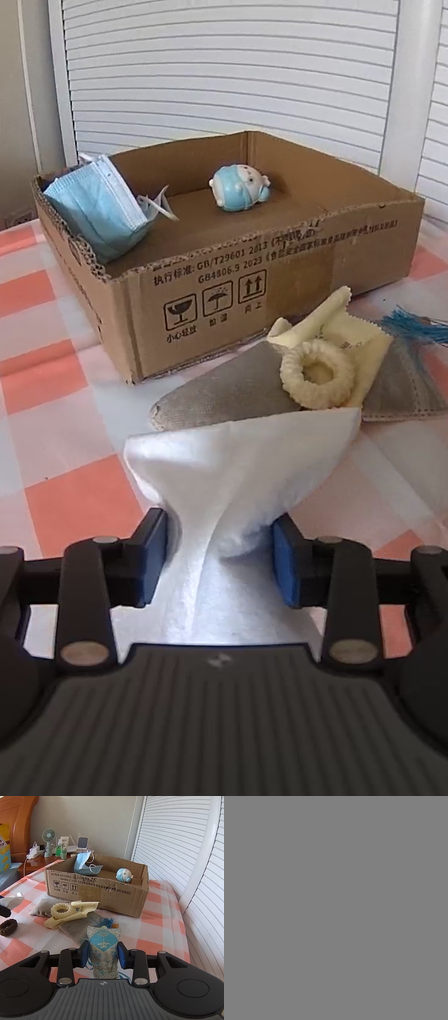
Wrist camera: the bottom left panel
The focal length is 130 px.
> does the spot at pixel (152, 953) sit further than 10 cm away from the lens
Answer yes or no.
yes
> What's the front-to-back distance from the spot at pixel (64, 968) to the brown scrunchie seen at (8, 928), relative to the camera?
around 12.5 cm
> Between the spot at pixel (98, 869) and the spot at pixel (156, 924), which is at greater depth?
the spot at pixel (98, 869)
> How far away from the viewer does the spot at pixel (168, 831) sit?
around 53.4 cm
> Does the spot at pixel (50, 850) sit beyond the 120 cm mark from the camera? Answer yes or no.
no
